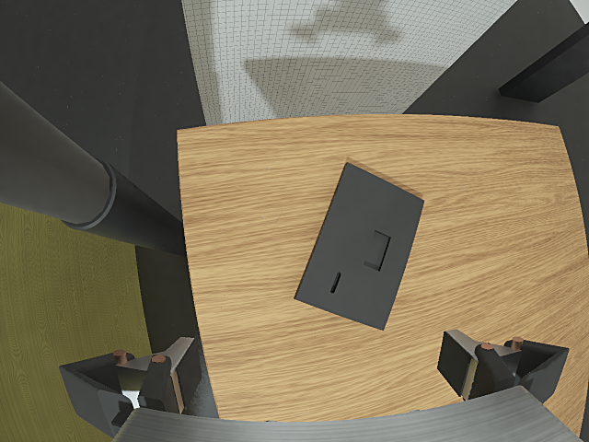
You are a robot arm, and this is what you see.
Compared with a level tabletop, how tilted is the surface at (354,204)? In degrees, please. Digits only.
0

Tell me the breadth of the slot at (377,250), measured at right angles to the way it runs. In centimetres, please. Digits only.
2.3

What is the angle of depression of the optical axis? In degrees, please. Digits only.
77

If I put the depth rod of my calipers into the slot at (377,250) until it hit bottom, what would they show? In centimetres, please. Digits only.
0.5

